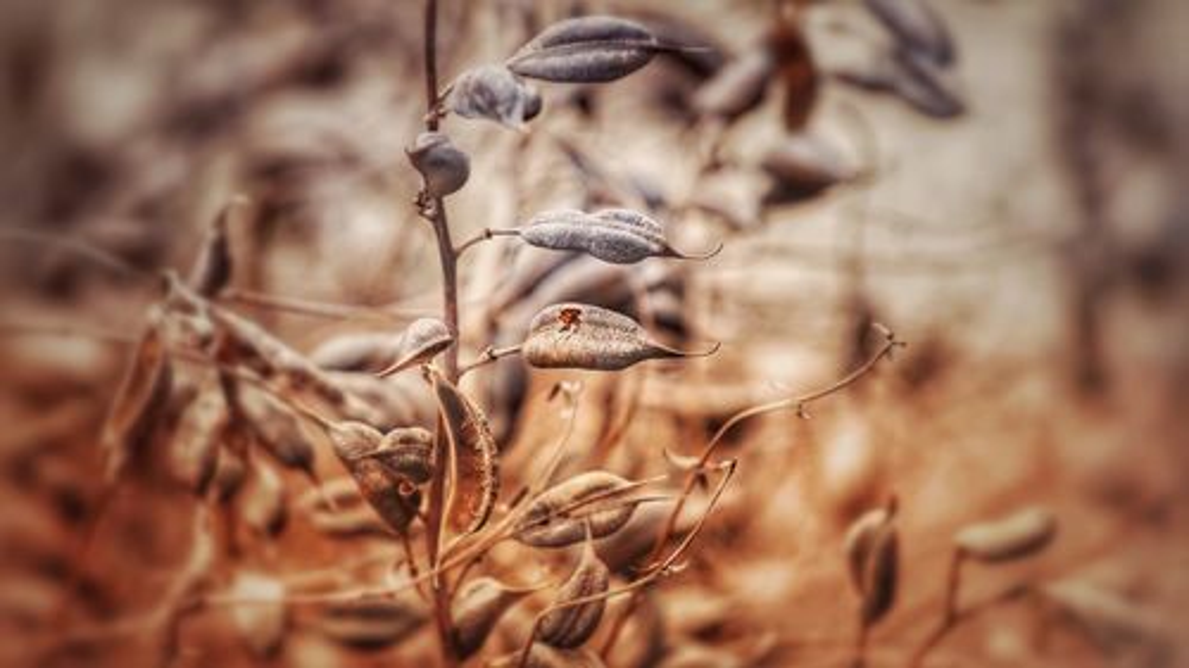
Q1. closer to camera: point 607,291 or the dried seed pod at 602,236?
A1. The dried seed pod at 602,236.

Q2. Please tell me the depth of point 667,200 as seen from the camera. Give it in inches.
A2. 17.0 inches.

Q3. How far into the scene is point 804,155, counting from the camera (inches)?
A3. 17.6 inches.

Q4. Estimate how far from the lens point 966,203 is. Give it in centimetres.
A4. 45.4 centimetres.

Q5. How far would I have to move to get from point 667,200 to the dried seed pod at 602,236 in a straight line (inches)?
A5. 3.1 inches.

